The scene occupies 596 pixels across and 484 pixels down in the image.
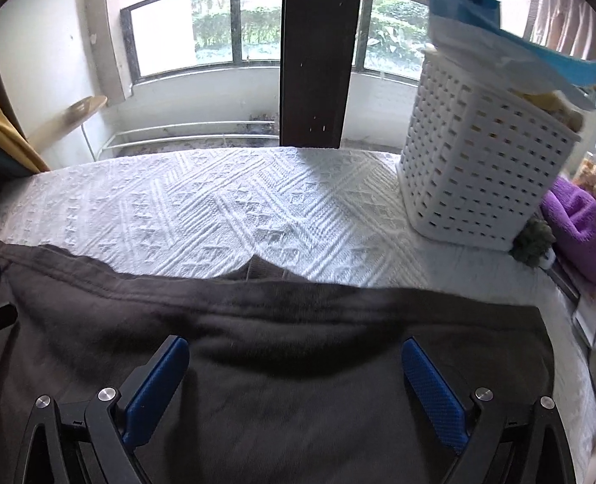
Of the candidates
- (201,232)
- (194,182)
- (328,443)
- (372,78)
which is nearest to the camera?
(328,443)

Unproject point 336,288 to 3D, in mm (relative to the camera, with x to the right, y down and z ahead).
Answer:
(18, 22, 121)

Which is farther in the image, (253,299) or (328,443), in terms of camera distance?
(253,299)

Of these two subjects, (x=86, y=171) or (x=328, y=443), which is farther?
(x=86, y=171)

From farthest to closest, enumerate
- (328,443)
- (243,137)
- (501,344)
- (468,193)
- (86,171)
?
(243,137), (86,171), (468,193), (501,344), (328,443)

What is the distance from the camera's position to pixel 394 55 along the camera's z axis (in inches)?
47.71

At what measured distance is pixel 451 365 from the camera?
0.101m

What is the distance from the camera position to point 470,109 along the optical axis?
0.095 m

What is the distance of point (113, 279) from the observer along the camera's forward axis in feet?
0.430

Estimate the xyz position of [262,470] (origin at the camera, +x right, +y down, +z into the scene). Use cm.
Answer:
(-1.4, 9.2, 7.6)

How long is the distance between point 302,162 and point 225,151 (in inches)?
2.90

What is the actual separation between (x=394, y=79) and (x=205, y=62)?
117.3 cm

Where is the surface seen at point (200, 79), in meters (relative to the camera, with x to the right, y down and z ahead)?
(-0.580, -0.999, 1.289)

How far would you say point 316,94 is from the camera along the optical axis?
22.9 centimetres

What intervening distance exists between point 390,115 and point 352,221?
5.109ft

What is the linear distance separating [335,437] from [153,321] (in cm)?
10.1

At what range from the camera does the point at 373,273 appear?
5.72 inches

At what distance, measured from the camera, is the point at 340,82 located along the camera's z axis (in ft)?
0.709

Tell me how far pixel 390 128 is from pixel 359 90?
320 millimetres

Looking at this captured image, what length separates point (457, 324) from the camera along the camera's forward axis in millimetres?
114

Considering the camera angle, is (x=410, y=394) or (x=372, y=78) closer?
(x=410, y=394)

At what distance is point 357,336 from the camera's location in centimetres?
11.0

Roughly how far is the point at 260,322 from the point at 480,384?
0.374ft
